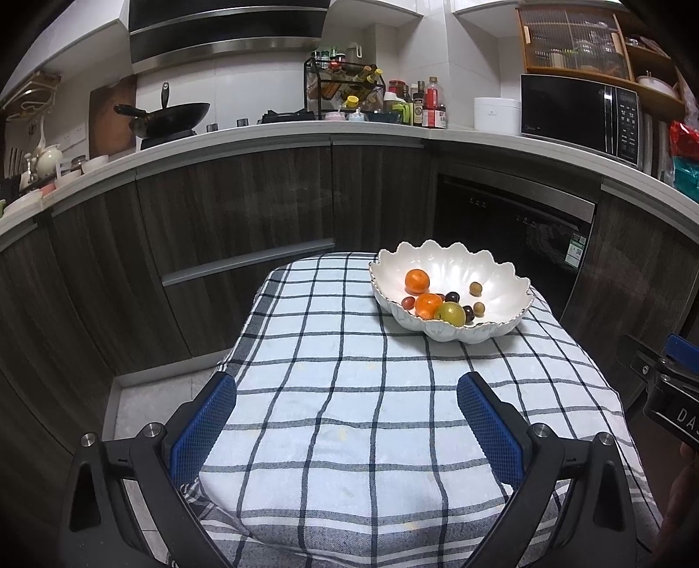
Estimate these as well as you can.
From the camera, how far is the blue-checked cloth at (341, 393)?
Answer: around 30.7 centimeters
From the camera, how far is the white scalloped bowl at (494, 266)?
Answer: around 47.5 centimeters
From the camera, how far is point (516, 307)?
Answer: around 38.4 centimeters
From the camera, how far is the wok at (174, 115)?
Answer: around 58.9 centimeters
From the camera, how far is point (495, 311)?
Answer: around 42.4 centimeters
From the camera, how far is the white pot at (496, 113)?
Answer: around 73.8 centimeters
